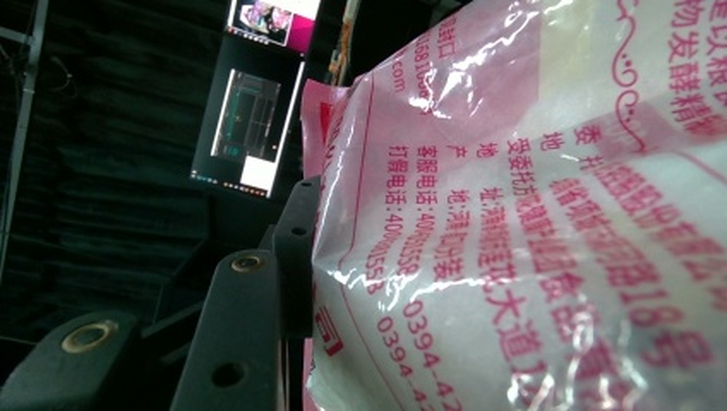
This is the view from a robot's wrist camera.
Prompt: what depth is the spot at pixel [38, 218] at
Response: 6.1 ft

Prompt: How far away from the viewer does the spot at pixel [100, 89] sit?
Response: 5.7 ft

Prompt: please estimate depth for the spot at pixel [252, 163]
Response: 4.9 ft

Prompt: Give me the range from the camera to the spot at pixel [129, 286].
Response: 6.4 ft

